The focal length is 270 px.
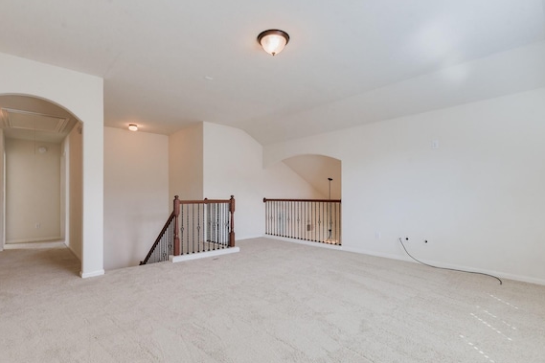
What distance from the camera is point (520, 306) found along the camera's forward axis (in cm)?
288

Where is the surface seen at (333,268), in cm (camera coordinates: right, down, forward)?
(97, 139, 424)

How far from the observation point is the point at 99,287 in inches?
129

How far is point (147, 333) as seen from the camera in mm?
2228

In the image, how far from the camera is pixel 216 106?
211 inches

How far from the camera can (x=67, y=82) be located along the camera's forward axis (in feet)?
12.0

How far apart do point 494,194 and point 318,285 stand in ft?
9.57

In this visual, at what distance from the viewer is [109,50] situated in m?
3.22

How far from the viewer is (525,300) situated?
10.0ft

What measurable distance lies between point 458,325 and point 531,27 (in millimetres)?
3092

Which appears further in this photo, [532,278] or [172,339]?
[532,278]

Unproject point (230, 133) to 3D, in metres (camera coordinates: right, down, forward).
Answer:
(-1.09, -1.23, 6.89)

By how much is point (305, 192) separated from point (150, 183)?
4710 mm

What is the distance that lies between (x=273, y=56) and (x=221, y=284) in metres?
2.99

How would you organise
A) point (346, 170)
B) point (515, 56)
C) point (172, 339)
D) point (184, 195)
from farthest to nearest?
point (184, 195) → point (346, 170) → point (515, 56) → point (172, 339)

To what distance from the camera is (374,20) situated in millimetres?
2724

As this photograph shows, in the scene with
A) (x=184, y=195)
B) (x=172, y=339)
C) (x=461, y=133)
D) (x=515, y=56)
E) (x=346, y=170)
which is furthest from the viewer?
(x=184, y=195)

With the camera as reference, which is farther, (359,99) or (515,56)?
(359,99)

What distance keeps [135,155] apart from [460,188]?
286 inches

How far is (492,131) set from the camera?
4009mm

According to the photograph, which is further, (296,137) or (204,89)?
(296,137)

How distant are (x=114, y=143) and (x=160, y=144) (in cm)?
118

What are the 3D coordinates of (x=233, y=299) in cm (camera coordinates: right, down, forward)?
(-45, 133, 297)
